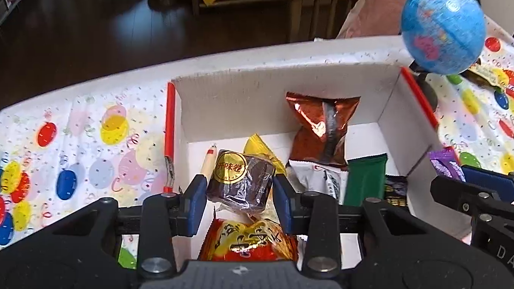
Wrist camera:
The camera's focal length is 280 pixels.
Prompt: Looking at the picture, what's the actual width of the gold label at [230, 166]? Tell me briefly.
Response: Just about 1.7 cm.

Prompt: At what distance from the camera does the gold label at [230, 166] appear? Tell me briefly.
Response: I'd estimate 14.9 cm.

